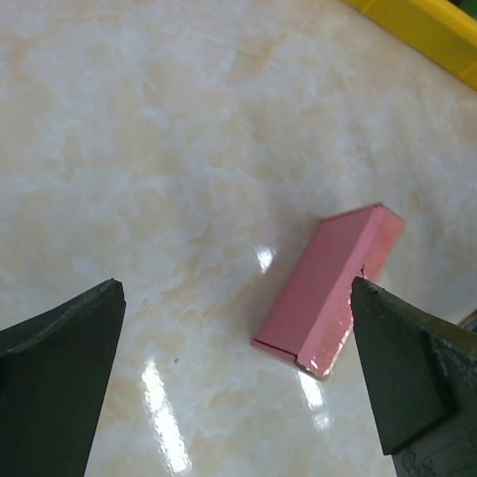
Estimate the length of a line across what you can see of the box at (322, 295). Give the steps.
True size: about 12.6 cm
Endpoints: (288, 361), (369, 206)
Size in the image = sqrt((369 - 288)^2 + (361 - 206)^2) = 175 px
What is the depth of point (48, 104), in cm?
30.0
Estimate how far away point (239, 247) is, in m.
0.328
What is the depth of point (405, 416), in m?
0.099
